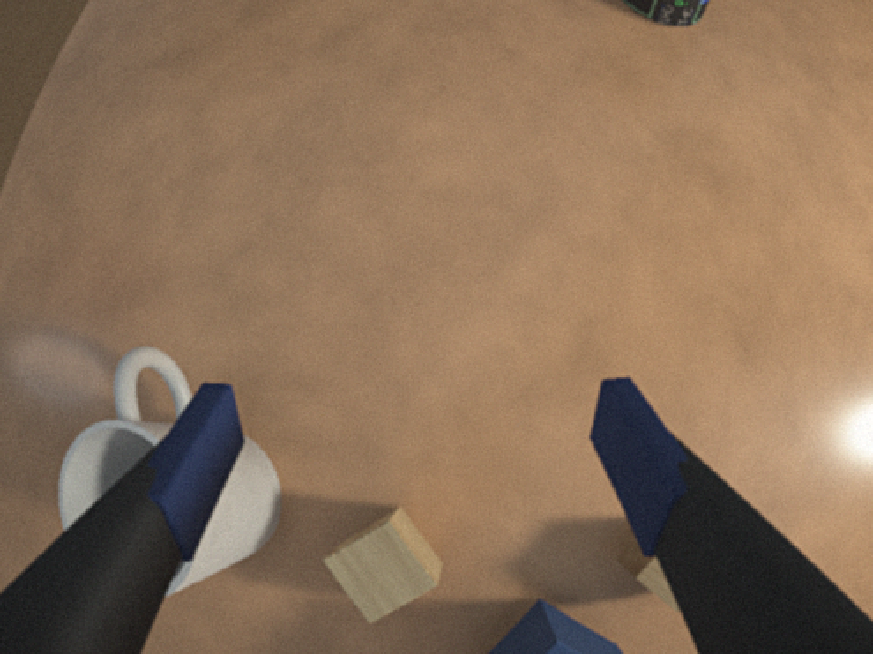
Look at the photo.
Q: Relative to the claw's center line in the wrist camera, how far up or down is the mug?
(a) down by 8.4 cm (b) up by 8.4 cm
A: a
Q: Tell me whether the hand should shift up or down, as the wrist camera sees it, to point at the cube seen at (385, 566).
(a) up (b) down
A: b
Q: How far is the mug in front of your fingers, counting only the direction they point?
(a) 7.3 cm (b) 10.6 cm
A: a
Q: In a straight line, how far is the spot at pixel (840, 369) from the fingertips?
(a) 27.6 cm (b) 44.2 cm
A: a
